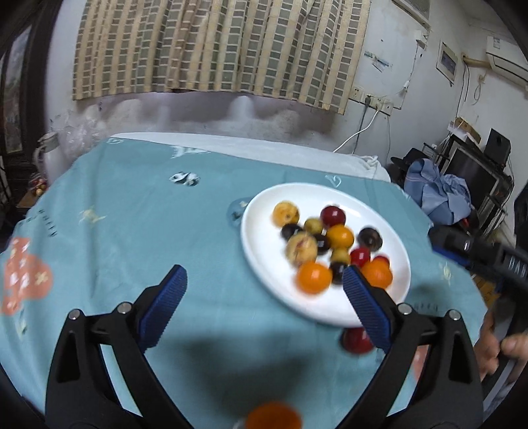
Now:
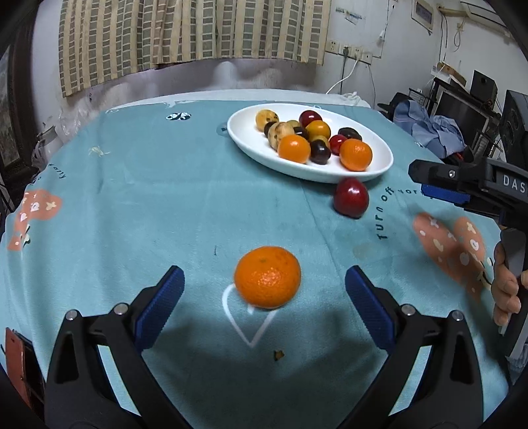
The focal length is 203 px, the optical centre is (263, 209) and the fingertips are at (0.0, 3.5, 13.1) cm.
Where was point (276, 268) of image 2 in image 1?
out of view
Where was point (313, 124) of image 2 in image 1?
[336, 230]
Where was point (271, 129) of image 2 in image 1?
[292, 242]
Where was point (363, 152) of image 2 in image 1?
[383, 279]
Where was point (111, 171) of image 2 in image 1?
[106, 255]
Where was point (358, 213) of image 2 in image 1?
[362, 352]
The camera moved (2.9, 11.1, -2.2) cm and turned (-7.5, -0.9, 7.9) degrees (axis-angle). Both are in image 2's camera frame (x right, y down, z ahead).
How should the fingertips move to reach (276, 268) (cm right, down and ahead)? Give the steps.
Match in image 1: out of view, so can't triangulate
Estimated depth: about 12.0 cm
Right of the camera = (x - centre x) * depth / focal length = (276 - 263) * 12.0 / 203 = 0.8 cm
Down from the camera = (y - centre y) * depth / focal length = (268 - 209) * 12.0 / 203 = 3.5 cm
Offset = (right, down, depth) - fingertips = (0.8, 3.5, 12.0) - (0.0, 3.5, 13.1) = (0.8, 0.0, -1.1) cm
Would the fingertips close on that exact spot? yes
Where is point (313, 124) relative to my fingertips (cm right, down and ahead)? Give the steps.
Match in image 1: (336, 230)
Lens distortion: too large to triangulate
Estimated depth: about 28.5 cm
Right of the camera: about 7.5 cm
Down from the camera: about -12.9 cm
Offset = (right, down, depth) - fingertips = (7.5, -12.9, 28.5) - (0.0, 3.5, 13.1) = (7.5, -16.4, 15.4) cm
Would the fingertips close on that exact spot? no
